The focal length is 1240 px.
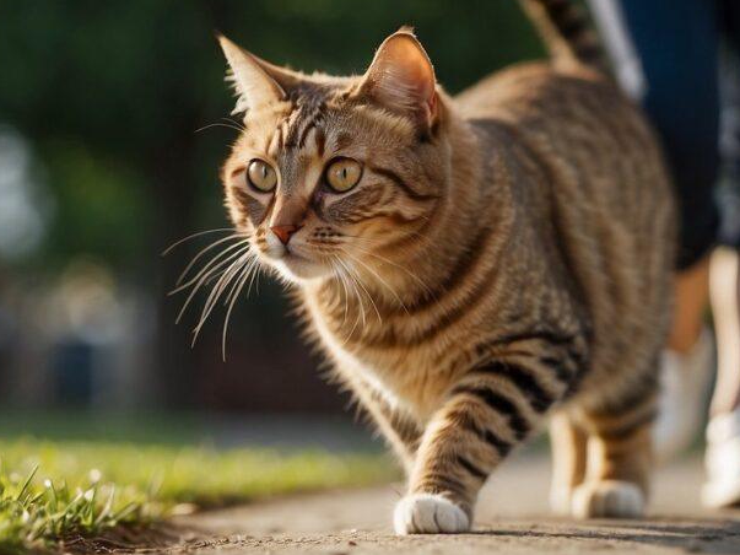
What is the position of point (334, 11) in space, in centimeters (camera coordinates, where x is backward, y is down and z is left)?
(-1045, -224, 30)

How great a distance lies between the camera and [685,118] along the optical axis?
3.45 meters

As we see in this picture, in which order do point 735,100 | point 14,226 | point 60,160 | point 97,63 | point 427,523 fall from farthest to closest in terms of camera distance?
1. point 14,226
2. point 60,160
3. point 97,63
4. point 735,100
5. point 427,523

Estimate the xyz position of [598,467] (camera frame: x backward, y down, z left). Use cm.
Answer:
(-323, 49, -59)

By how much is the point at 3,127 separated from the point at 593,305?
968 centimetres

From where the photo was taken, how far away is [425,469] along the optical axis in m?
2.46

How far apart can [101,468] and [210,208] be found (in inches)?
433

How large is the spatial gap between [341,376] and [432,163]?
27.0 inches

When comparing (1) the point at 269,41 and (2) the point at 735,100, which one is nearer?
(2) the point at 735,100

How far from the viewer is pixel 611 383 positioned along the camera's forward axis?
316 centimetres

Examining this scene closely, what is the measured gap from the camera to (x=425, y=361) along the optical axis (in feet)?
8.93

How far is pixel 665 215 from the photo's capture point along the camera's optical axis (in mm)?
3452

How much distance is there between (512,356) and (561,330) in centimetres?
15

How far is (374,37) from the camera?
10.4m

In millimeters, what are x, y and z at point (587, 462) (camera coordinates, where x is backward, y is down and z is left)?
(-3505, 520, -611)

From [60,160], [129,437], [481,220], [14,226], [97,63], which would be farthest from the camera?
[14,226]

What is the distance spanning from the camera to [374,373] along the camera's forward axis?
2.79 m

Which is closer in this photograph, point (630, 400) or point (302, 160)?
point (302, 160)

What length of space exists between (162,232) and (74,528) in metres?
9.82

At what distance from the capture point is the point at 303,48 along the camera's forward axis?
10683 millimetres

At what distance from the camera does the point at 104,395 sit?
25.7 meters

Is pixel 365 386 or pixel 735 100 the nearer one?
pixel 365 386

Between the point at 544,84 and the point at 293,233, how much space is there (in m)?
1.15
